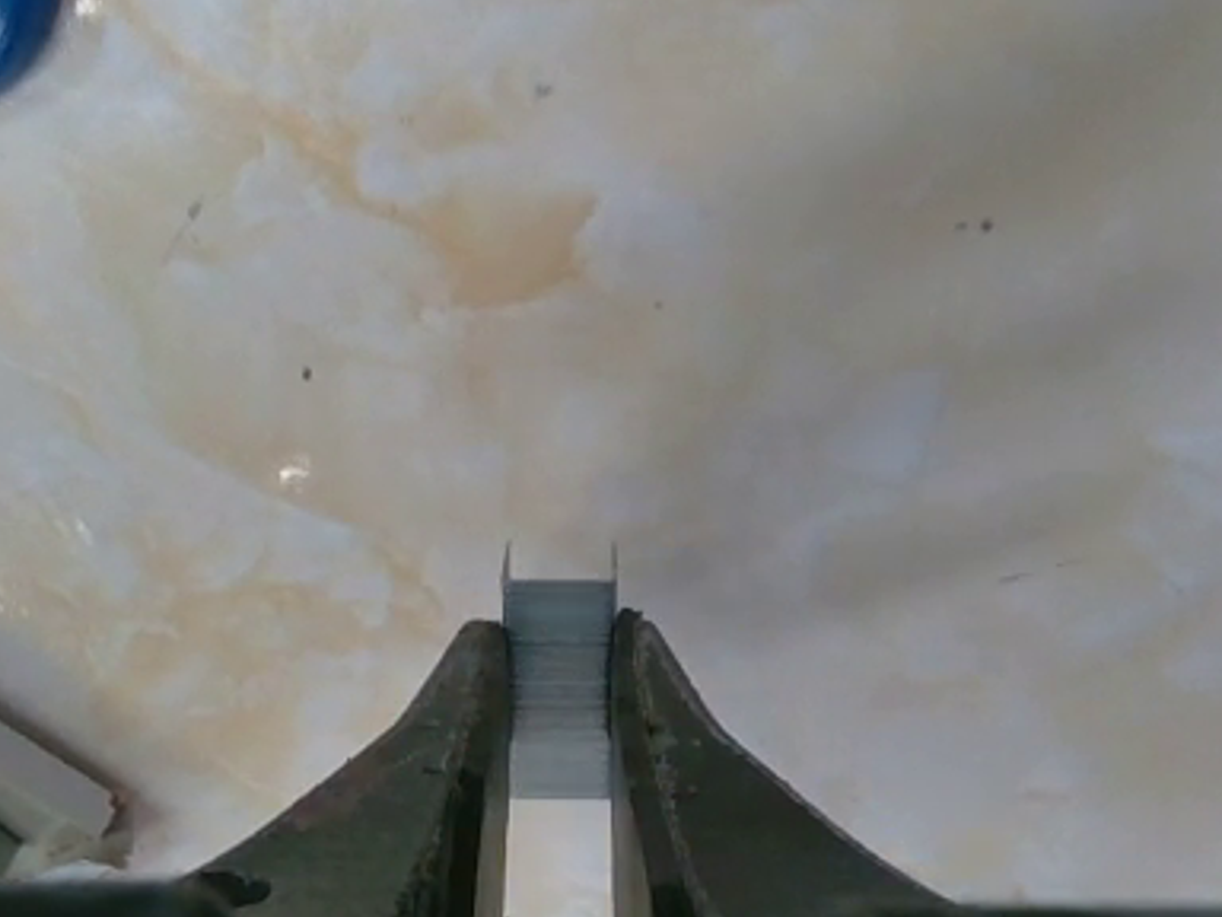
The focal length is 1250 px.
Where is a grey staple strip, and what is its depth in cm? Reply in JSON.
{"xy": [558, 622], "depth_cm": 14.5}
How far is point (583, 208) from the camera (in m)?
0.14
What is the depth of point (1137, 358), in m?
0.15
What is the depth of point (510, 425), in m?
0.16
